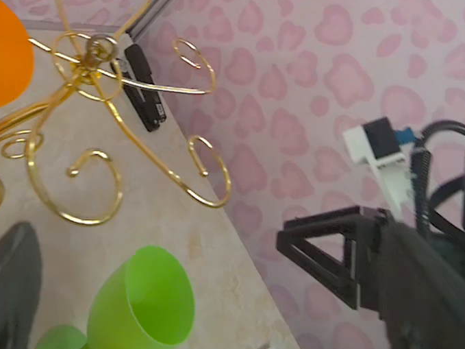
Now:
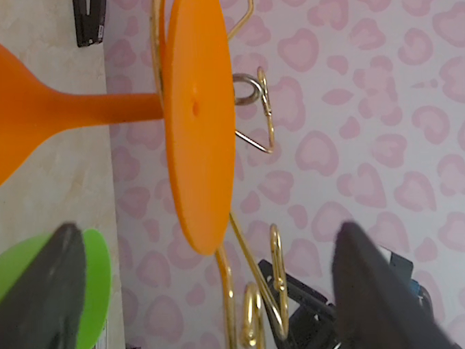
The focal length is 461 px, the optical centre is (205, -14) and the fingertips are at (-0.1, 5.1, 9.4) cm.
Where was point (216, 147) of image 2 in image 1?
[3, 64]
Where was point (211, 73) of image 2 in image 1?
out of view
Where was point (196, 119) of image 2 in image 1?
out of view
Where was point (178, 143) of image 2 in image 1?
out of view
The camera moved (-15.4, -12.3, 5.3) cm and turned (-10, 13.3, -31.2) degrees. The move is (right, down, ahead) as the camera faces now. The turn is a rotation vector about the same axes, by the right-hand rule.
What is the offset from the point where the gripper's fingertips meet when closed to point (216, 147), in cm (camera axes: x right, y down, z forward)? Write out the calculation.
Same point in image 1: (3, 64)
Lens distortion: small
With the camera's turn undone = (3, 64) rotated by (10, -13.3, 31.2) degrees = (-130, -173)
Parallax in x = -130 - 216 = -346 px
Pixels from centre = -130 - 205 = -335 px
Depth = (focal length * move right - pixels from centre * move ahead) / parallax = (461 * (-15.4) - (-335) * 5.3) / (-346) = (-7099.4 - (-1775.5)) / (-346) = -5323.9 / (-346) = 15.4 cm
Right of the camera ~ 0.4 cm
Down from the camera ~ 5.0 cm
Offset = (right, down, depth) - fingertips = (0.4, 5.0, 15.4) - (-0.1, 5.1, 9.4) = (0.5, -0.1, 6.0) cm
Is that point where the fingertips would close? no
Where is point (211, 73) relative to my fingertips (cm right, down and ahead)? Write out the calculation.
Same point in image 1: out of view, so can't triangulate
Depth by eye ~ 15.0 cm
Right of the camera = (x - centre x) * depth / focal length = (211 - 205) * 15.0 / 461 = 0.2 cm
Down from the camera = (y - centre y) * depth / focal length = (73 - (-14)) * 15.0 / 461 = 2.8 cm
Offset = (right, down, depth) - fingertips = (0.2, 2.8, 15.0) - (-0.1, 5.1, 9.4) = (0.3, -2.3, 5.6) cm
Is that point where the fingertips would close? no
